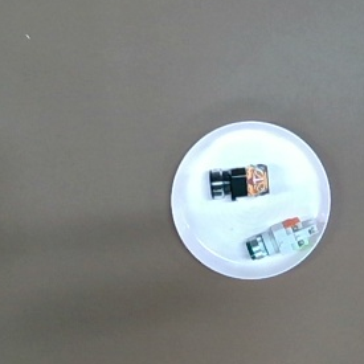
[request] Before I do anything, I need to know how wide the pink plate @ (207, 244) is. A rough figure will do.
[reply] Roughly 19 centimeters
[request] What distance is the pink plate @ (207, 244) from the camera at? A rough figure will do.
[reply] Roughly 61 centimeters
